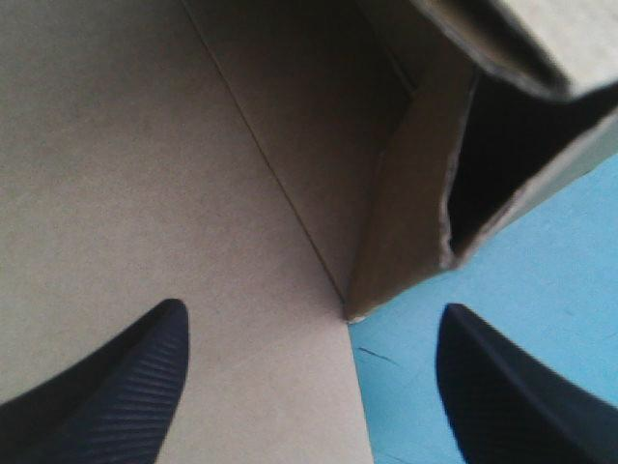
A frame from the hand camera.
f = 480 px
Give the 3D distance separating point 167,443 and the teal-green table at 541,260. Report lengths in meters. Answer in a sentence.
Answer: In the real scene, point 167,443 and the teal-green table at 541,260 are separated by 0.218 m, point to point.
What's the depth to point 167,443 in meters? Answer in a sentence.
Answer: The distance between the lens and point 167,443 is 0.238 m.
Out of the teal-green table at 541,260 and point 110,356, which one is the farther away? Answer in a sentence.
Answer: Between point 110,356 and the teal-green table at 541,260, the one that lies farther from the camera is the teal-green table at 541,260.
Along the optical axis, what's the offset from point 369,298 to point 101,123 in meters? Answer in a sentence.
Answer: Behind point 369,298, at a greater camera distance, sits point 101,123, by 0.066 m.
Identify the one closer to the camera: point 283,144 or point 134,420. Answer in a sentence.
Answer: Out of point 283,144 and point 134,420, closest to the camera is point 134,420.
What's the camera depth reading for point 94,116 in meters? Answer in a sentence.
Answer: Along the camera's viewing axis, point 94,116 is 0.284 m out.
